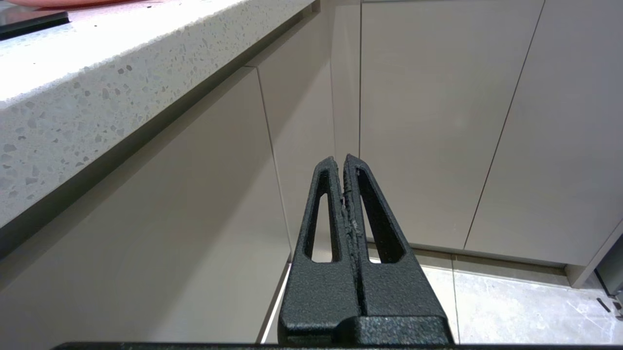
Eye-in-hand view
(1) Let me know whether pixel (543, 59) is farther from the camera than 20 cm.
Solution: Yes.
